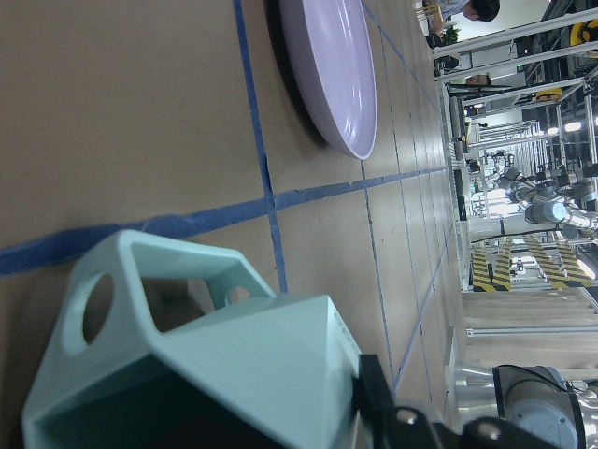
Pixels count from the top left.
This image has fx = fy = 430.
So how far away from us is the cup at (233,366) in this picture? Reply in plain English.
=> About 0.107 m from the camera.
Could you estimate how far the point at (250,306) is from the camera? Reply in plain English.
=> I'd estimate 0.152 m.
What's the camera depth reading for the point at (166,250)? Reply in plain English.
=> Somewhere near 0.143 m.
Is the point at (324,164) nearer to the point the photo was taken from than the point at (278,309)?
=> No.
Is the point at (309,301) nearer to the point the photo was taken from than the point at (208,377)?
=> No.
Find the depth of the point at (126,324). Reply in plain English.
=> The depth is 0.104 m.
